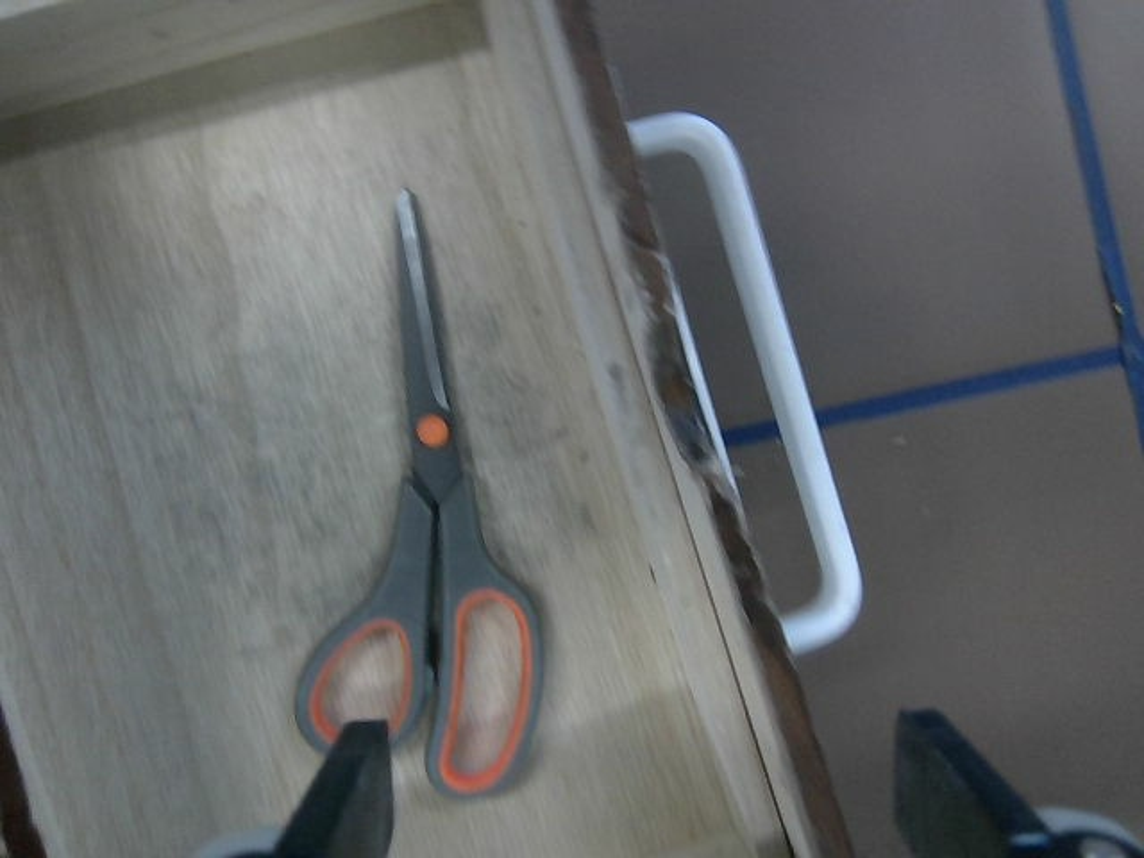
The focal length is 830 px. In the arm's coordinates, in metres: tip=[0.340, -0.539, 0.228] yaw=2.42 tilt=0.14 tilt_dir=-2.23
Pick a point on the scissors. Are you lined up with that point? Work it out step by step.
Scissors: pixel (442, 572)
Spot straight below the gripper: (618, 615)
Offset right in the image ≈ -0.058 m
Offset up in the image ≈ 0.017 m
Image right, in the arm's axes = (cos(yaw), sin(yaw)) = (cos(2.42), sin(2.42)) = (-0.751, 0.661)
Image up, in the arm's axes = (-sin(yaw), cos(yaw)) = (-0.661, -0.751)
Move = offset right × image right + offset up × image up = -0.058 × (-0.751, 0.661) + 0.017 × (-0.661, -0.751) = (0.032, -0.051) m
Target = tip + move = (0.340, -0.539) + (0.032, -0.051) = (0.372, -0.590) m
Distance to move = √(0.032² + (-0.051)²) = 0.060 m
Lined up (within 0.02 m)? 0.060 ≥ 0.02, so no
